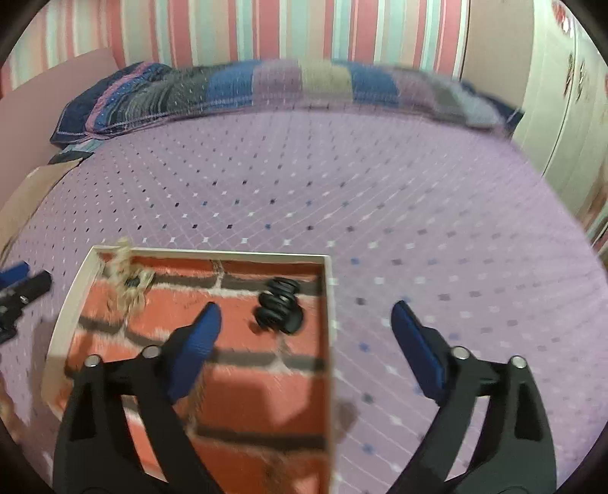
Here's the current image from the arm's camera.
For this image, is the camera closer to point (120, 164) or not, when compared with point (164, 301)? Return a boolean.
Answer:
false
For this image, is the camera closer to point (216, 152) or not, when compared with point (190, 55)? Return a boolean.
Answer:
true
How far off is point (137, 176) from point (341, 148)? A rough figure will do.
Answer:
0.46 m
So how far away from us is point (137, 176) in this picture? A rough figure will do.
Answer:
The camera is 0.42 m from point (137, 176).
